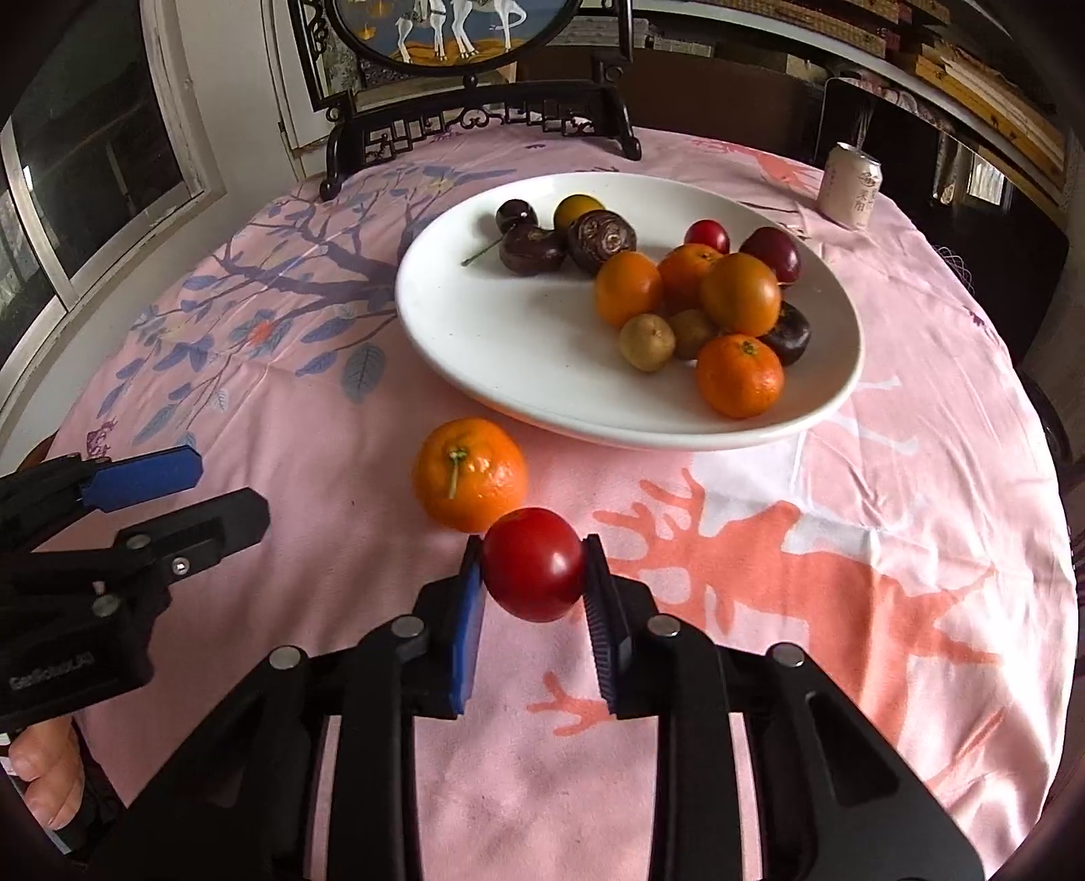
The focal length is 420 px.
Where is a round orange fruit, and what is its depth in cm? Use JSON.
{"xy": [468, 475], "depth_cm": 13.4}
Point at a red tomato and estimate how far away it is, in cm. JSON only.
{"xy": [533, 555], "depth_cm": 10.4}
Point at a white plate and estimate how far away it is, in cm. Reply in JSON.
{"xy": [529, 347], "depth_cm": 20.0}
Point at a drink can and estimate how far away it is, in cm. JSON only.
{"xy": [849, 185], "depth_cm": 27.3}
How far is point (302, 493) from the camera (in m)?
0.167
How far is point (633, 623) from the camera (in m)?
0.082
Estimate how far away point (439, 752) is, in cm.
10.7
